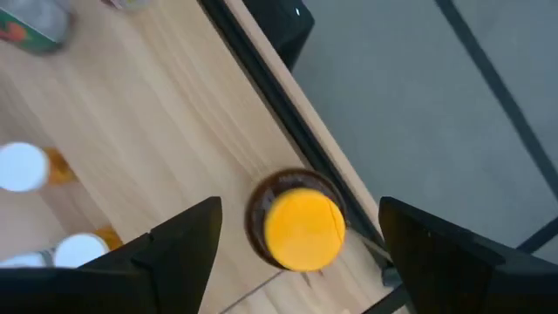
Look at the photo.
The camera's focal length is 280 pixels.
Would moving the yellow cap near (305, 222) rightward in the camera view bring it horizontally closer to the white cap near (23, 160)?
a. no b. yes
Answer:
a
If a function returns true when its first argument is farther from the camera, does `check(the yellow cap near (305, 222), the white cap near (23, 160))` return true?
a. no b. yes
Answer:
a
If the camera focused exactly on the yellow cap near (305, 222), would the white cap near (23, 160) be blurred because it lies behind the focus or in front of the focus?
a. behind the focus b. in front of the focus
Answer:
a
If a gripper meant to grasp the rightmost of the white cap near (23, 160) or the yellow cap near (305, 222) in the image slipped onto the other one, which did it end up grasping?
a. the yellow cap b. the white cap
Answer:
b
